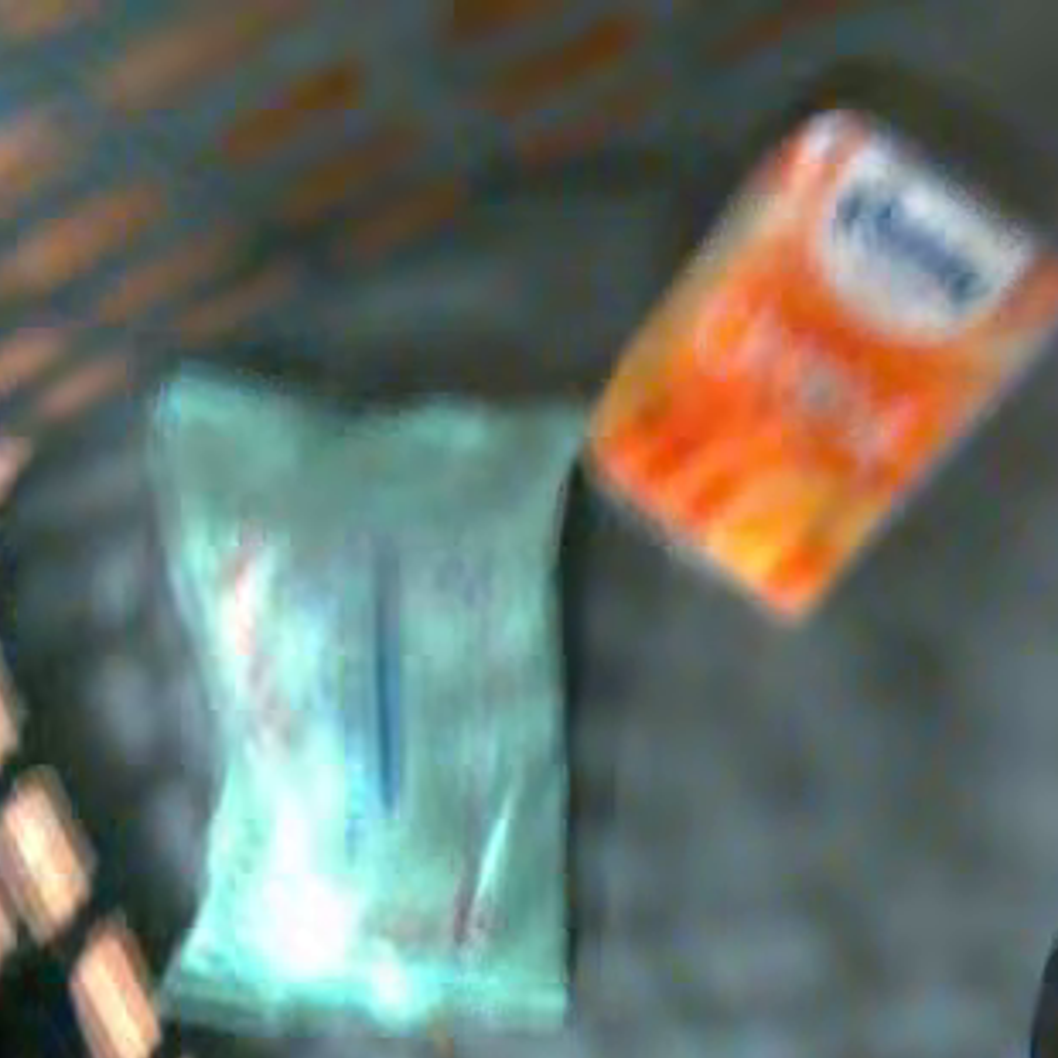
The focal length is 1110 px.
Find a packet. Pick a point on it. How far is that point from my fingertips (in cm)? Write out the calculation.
Where the fingertips would meet: at (555, 1009), depth ≈ 9.5 cm
Packet: at (363, 527), depth ≈ 20.7 cm
Forward = object depth - fingertip depth = 20.7 - 9.5 = 11.2 cm
Right of the fingertips ≈ -3.7 cm
Down from the fingertips ≈ -5.0 cm
Distance = √(forward² + right² + down²) = √(11.2² + (-3.7)² + (-5.0)²) = 12.8 cm
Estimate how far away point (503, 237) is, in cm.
21.5
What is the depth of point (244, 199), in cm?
17.0
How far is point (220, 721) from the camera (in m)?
0.218
